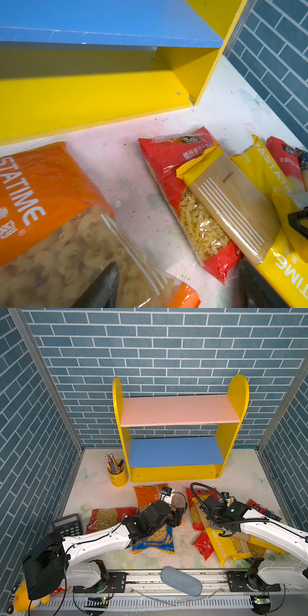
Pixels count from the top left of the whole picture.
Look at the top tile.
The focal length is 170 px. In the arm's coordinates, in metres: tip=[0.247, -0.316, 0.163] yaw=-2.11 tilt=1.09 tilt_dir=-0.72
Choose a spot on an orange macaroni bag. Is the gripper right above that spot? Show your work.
Orange macaroni bag: at (4, 213)
Where the gripper would land: (145, 278)
Gap right in the picture ≈ -0.127 m
Gap up in the picture ≈ 0.044 m
Picture right, in the arm's axes = (cos(yaw), sin(yaw)) = (cos(-2.11), sin(-2.11)) = (-0.513, -0.858)
Picture up, in the arm's axes = (-sin(yaw), cos(yaw)) = (0.858, -0.513)
Move = gap right × picture right + gap up × picture up = -0.127 × (-0.513, -0.858) + 0.044 × (0.858, -0.513) = (0.103, 0.086) m
New position = tip + move = (0.247, -0.316) + (0.103, 0.086) = (0.350, -0.230) m
Length of the move = √(0.103² + 0.086²) = 0.134 m
Lined up (within 0.02 m)? 0.134 ≥ 0.02, so no
